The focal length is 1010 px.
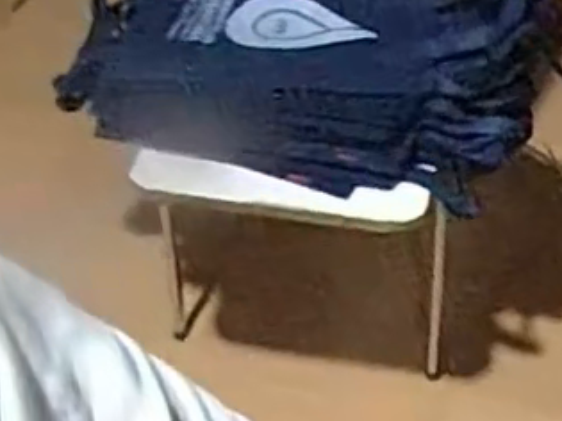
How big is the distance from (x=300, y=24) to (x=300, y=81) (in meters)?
0.077

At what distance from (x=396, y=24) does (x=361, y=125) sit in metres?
0.160

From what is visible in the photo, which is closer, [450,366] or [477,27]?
[477,27]

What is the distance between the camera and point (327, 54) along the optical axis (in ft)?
4.479

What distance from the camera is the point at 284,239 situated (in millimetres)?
1332

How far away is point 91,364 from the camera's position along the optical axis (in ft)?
0.790

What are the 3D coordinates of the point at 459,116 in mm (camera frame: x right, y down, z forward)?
(228, -120, 1279)

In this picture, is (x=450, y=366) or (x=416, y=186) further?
(x=450, y=366)

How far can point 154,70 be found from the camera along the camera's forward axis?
146.7 cm

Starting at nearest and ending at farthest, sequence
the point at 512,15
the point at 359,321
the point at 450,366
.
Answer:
the point at 512,15 < the point at 359,321 < the point at 450,366

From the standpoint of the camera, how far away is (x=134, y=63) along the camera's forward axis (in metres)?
1.485

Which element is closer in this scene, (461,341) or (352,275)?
(352,275)

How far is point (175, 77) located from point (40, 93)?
0.600 ft

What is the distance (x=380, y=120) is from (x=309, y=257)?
0.206 m

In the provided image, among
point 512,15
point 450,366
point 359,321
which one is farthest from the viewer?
point 450,366

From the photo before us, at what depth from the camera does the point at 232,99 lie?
141.8 cm

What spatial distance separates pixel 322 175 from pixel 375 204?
3.87 inches

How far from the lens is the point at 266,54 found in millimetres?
1402

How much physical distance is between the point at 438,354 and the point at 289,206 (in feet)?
1.437

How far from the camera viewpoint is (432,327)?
1.424 meters

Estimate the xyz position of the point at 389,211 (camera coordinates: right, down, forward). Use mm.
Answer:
(137, 1, 1275)

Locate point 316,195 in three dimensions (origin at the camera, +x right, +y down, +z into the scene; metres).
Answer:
(0.045, -0.019, 1.277)

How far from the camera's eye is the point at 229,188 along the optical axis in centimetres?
128.7
